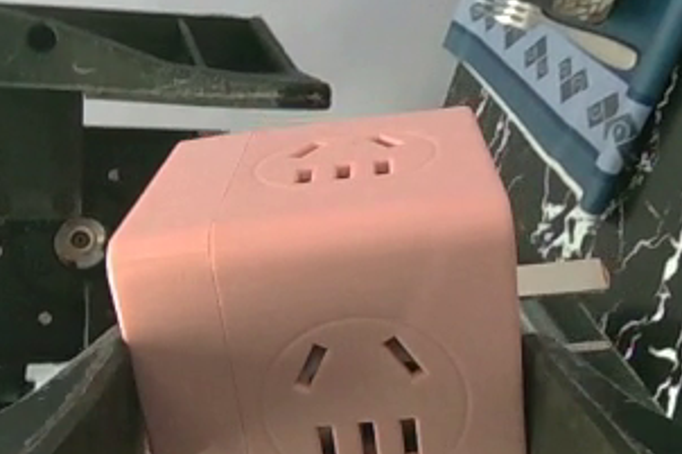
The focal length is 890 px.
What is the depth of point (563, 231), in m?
0.58
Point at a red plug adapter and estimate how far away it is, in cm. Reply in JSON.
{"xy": [317, 290], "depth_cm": 12.6}
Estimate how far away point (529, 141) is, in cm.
63.6
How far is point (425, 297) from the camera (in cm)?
12.6
